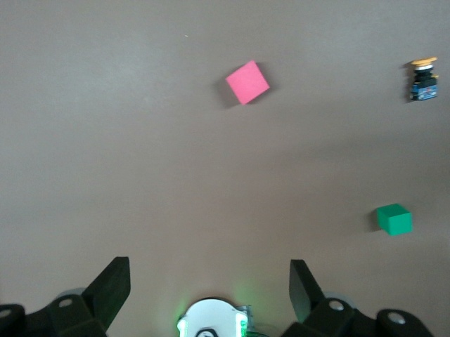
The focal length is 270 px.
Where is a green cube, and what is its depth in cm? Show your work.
Location: (394, 217)
Opposite edges: (391, 204), (398, 234)
Apparent size = √((398 - 391)² + (234 - 204)²) = 31 px
Real size ≈ 6.8 cm
Depth = focal length · real size / apparent size = 270 · 6.8 / 31 = 59.2 cm
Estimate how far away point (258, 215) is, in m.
0.650
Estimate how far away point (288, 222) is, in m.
0.656
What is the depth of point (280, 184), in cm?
62.7
